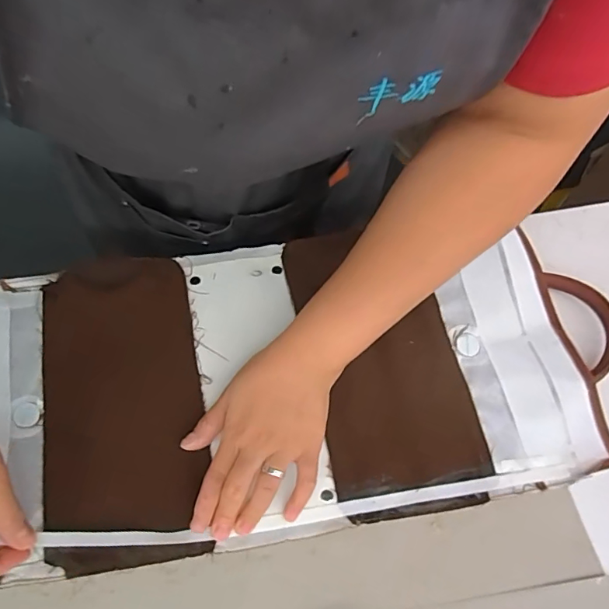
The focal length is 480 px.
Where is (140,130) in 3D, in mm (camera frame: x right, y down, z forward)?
(-81, -83, 242)

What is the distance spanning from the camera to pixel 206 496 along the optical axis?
0.30 m

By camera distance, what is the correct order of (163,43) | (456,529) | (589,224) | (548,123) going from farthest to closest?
1. (589,224)
2. (456,529)
3. (548,123)
4. (163,43)

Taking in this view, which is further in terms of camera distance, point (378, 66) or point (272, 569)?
point (272, 569)

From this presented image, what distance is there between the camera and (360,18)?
0.670ft

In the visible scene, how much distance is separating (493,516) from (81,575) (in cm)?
29.7

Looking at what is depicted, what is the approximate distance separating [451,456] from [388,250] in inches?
6.54

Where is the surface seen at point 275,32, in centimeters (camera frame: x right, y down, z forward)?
(-1.2, -10.0, 19.7)

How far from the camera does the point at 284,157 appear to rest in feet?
0.91

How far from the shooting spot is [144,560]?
0.30 metres

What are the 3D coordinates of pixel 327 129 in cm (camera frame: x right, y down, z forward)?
(1.0, -8.5, 25.9)

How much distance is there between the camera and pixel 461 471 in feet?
1.18

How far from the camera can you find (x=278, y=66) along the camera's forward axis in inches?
8.41

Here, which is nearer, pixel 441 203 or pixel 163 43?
pixel 163 43

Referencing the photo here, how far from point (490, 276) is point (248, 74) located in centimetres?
30.0

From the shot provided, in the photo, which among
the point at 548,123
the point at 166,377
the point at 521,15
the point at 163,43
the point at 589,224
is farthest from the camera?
the point at 589,224

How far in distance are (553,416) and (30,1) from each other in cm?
40.8

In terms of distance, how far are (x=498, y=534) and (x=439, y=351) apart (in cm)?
14.7

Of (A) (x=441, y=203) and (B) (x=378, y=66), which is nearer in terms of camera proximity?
(B) (x=378, y=66)

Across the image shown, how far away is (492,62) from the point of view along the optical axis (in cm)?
24.7

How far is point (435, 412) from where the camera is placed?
380 mm

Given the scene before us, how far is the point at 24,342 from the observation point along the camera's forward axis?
14.46 inches

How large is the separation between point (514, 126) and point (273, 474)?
0.25 m
